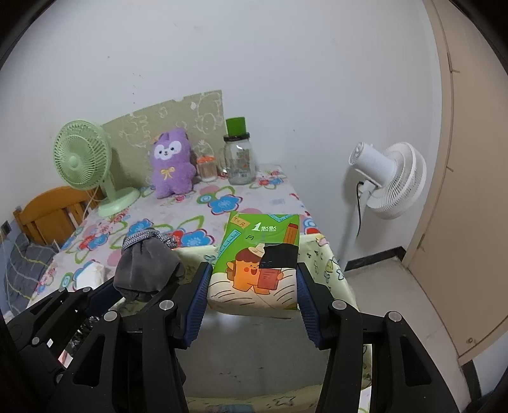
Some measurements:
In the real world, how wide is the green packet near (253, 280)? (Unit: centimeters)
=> About 4.7 cm
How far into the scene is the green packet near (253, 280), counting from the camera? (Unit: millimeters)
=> About 104 mm
